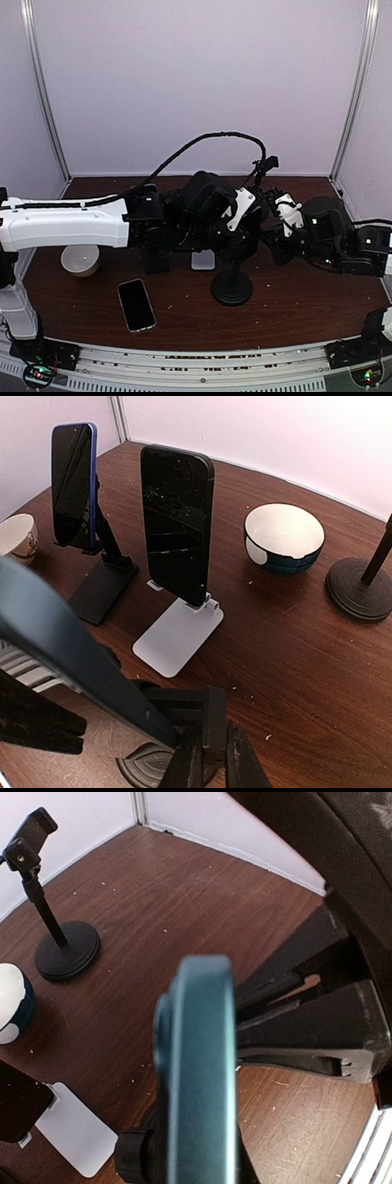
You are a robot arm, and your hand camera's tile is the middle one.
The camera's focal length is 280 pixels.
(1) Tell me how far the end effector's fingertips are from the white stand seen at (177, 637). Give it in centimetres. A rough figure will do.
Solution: Approximately 24 cm.
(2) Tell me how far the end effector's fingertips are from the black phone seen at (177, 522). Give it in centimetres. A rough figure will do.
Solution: Approximately 17 cm.
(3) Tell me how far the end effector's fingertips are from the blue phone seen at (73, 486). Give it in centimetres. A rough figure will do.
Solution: Approximately 29 cm.
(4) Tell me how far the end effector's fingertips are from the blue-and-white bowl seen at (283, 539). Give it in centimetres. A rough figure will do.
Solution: Approximately 36 cm.
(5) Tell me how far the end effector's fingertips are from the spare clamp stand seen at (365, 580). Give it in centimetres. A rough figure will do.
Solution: Approximately 34 cm.
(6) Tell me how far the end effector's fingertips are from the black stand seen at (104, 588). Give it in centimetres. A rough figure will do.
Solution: Approximately 33 cm.
